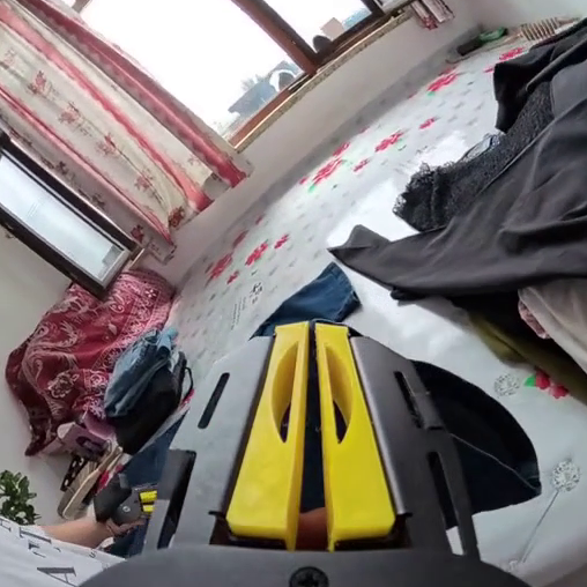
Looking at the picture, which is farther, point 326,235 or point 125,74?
point 125,74

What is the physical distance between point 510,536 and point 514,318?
27.0 centimetres

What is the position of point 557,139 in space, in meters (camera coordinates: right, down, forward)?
(0.338, -0.211, 0.317)

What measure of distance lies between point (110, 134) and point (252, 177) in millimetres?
924

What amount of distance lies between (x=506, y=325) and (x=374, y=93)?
1.88 meters

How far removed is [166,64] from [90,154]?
2.409 ft

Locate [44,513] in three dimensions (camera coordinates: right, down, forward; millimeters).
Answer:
(-1289, 1075, 1113)

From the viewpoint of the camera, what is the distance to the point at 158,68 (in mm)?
1705

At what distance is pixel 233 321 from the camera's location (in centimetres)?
119.2

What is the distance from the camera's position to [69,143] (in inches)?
64.75

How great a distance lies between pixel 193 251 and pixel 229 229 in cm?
30.7

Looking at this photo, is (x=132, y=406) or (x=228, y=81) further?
(x=228, y=81)

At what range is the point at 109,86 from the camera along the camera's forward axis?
1.53 metres

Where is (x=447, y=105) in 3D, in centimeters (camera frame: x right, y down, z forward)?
(64.2, -80.6, 117.7)

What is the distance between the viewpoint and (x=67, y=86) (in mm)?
1468

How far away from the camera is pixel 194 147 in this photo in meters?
1.74

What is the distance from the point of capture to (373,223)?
929mm

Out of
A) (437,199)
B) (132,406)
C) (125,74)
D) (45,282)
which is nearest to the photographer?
(437,199)

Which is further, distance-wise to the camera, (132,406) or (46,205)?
(46,205)

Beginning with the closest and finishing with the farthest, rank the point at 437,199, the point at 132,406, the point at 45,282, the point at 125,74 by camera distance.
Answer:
1. the point at 437,199
2. the point at 132,406
3. the point at 125,74
4. the point at 45,282

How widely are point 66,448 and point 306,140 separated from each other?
2231 mm

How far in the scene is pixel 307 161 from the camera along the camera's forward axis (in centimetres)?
191.4

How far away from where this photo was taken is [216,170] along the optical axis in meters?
1.82
